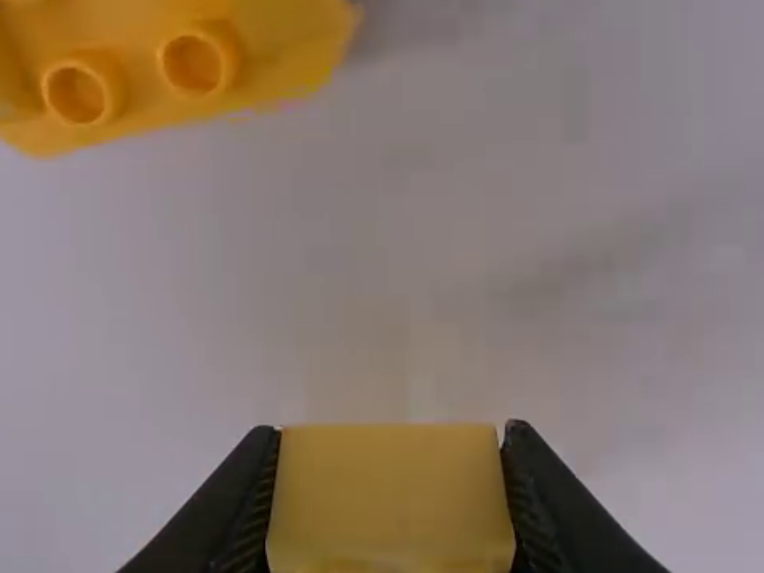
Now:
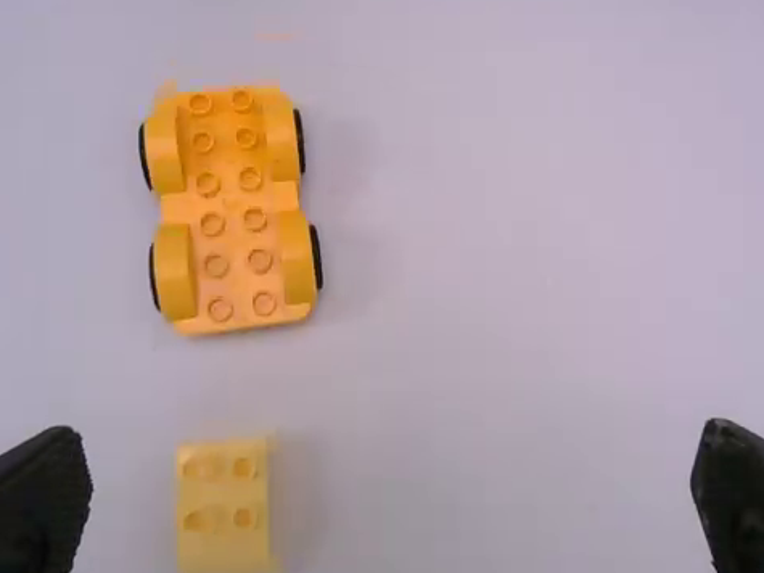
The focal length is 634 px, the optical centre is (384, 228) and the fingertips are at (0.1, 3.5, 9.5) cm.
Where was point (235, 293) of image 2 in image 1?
[112, 39]
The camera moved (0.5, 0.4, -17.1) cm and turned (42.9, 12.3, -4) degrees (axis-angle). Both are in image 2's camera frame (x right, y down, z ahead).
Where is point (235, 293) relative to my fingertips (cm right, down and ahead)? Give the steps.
Match in image 1: (112, 39)
Lens distortion: small
With the camera's turn undone = (112, 39) rotated by (-42.9, -12.3, 4) degrees = (-98, 521)
Disparity in x = -98 - 235 = -333 px
Pixels from centre = -98 - 384 = -482 px
Depth = (focal length * move right - pixels from centre * move ahead) / disparity = (634 * 0.5 - (-482) * (-17.1)) / (-333) = (317 - 8242.2) / (-333) = -7925.2 / (-333) = 23.8 cm
Right of the camera = (x - centre x) * depth / focal length = (235 - 384) * 23.8 / 634 = -5.6 cm
Down from the camera = (y - centre y) * depth / focal length = (293 - 228) * 23.8 / 634 = 2.4 cm
Offset = (right, down, depth) - fingertips = (-5.6, 2.4, 23.8) - (0.1, 3.5, 9.5) = (-5.7, -1.1, 14.3) cm
Would the fingertips close on that exact spot? no
